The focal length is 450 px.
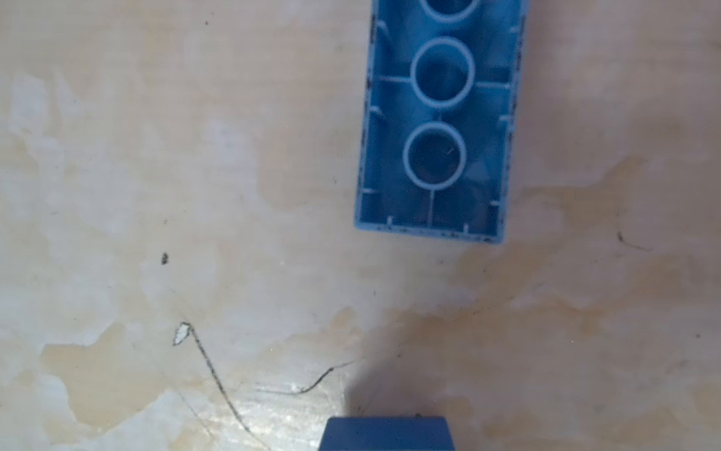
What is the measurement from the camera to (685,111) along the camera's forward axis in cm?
10.3

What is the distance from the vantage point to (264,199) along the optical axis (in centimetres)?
12.8

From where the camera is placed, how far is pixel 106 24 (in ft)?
0.444

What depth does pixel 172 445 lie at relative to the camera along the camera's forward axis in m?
0.138

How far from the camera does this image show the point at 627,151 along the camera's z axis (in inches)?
4.20

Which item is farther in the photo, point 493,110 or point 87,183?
point 87,183

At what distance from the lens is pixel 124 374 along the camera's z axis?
14.0 cm

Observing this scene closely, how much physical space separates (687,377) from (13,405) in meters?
0.199

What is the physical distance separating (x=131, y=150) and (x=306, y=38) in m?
0.060

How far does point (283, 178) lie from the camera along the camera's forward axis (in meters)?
0.126

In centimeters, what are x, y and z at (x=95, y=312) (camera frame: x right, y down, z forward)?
(-8.0, 2.5, 14.1)

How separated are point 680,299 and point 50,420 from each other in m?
0.187

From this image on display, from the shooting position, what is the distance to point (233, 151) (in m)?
0.129

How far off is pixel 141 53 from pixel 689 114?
0.477ft

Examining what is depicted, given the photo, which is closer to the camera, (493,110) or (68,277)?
(493,110)

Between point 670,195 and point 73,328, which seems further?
point 73,328

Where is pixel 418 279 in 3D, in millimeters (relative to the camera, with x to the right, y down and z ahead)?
(16, 14, 119)
